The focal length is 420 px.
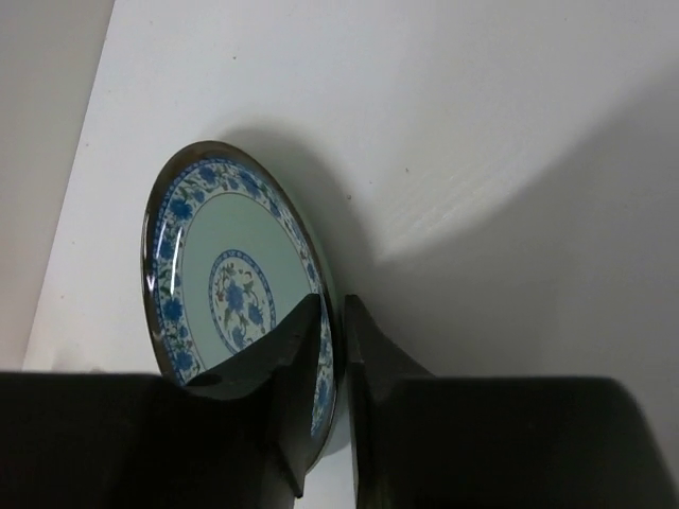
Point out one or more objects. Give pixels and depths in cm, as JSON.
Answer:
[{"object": "teal-blue plate", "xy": [213, 266], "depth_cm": 19.1}]

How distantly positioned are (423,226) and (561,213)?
0.124 feet

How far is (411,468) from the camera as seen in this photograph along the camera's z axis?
0.096 feet

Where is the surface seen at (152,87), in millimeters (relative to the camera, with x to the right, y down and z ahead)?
(-106, -89, 223)

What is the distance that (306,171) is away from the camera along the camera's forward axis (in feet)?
0.497

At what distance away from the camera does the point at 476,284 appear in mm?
115

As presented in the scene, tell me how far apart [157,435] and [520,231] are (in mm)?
94

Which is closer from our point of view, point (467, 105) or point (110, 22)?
point (467, 105)

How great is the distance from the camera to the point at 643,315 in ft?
0.295

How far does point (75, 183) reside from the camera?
1.073 ft

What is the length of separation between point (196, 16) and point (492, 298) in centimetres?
17.7

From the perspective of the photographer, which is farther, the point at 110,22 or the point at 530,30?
the point at 110,22

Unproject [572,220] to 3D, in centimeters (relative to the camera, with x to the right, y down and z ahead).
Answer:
(5.2, -0.7, 9.7)

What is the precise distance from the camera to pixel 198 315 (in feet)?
0.675

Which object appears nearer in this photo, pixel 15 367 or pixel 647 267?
pixel 647 267

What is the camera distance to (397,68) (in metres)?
0.122

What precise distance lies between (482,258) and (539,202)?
21 mm

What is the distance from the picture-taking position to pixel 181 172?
7.33 inches
